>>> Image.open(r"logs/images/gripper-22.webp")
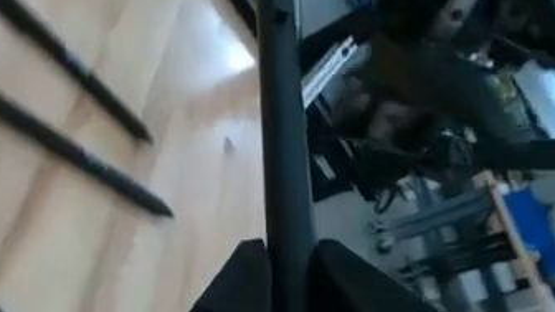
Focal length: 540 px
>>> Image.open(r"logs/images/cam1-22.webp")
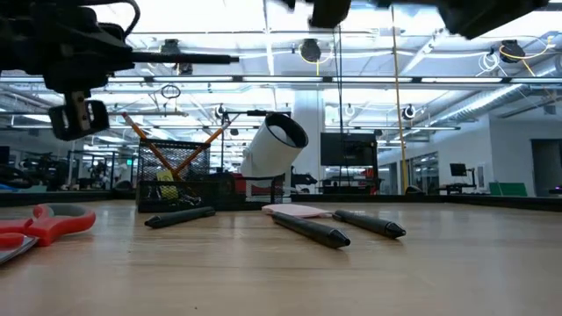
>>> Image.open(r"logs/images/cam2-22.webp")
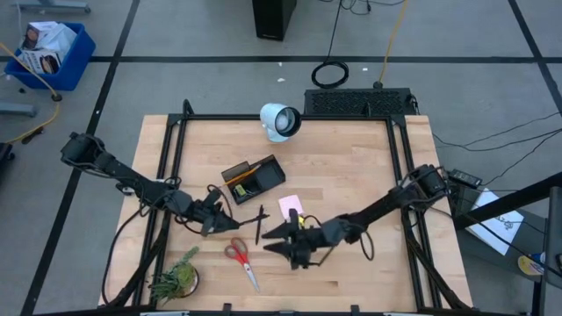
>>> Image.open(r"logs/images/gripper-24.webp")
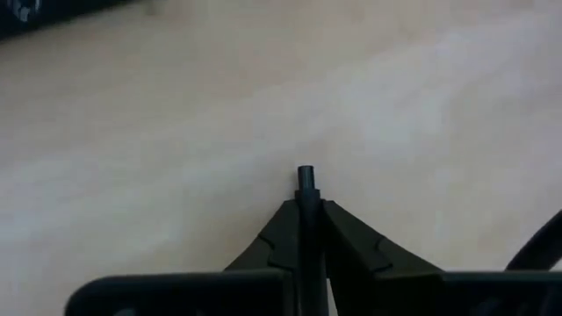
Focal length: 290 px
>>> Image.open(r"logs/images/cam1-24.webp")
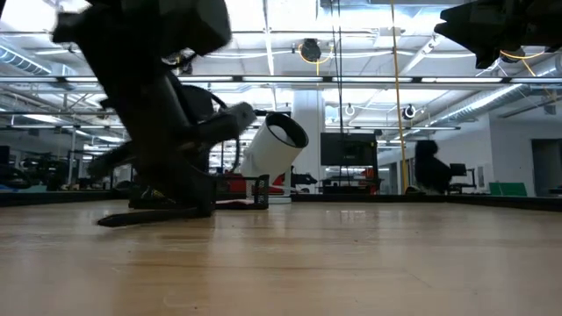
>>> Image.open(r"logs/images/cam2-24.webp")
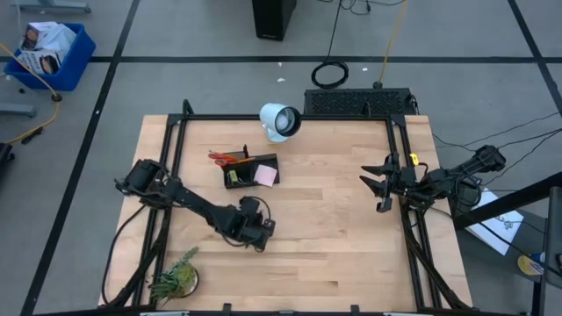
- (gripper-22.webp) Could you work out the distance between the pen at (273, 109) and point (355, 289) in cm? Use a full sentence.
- The vector from the pen at (273, 109) to point (355, 289) has a length of 4.4 cm.
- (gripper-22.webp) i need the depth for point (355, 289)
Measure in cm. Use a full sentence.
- From where the picture was taken, point (355, 289) is about 8.1 cm away.
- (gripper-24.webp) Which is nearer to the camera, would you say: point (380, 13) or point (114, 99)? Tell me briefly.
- Depth-wise, of point (380, 13) and point (114, 99), the nearer is point (114, 99).
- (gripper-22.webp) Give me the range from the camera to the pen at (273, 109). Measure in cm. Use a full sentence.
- The z-distance from the camera to the pen at (273, 109) is 11.0 cm.
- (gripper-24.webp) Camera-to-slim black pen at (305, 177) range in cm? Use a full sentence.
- Relative to the camera, the slim black pen at (305, 177) sits at a depth of 10.6 cm.
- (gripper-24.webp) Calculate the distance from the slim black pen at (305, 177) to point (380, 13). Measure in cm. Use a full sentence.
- The slim black pen at (305, 177) and point (380, 13) sit about 9.0 cm from each other.
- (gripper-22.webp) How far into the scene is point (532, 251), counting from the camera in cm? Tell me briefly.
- The camera's distance to point (532, 251) comes out to 359.9 cm.
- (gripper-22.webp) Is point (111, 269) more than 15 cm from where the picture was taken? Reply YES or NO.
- YES
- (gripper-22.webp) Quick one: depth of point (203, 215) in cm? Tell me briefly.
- From the lens, point (203, 215) is about 39.1 cm away.
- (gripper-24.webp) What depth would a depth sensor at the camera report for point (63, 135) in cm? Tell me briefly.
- The camera's distance to point (63, 135) comes out to 10.0 cm.
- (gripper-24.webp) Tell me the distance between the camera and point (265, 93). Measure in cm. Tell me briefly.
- The camera depth at point (265, 93) is 11.6 cm.
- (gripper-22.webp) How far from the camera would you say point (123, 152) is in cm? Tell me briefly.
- The range from the camera to point (123, 152) is 33.2 cm.
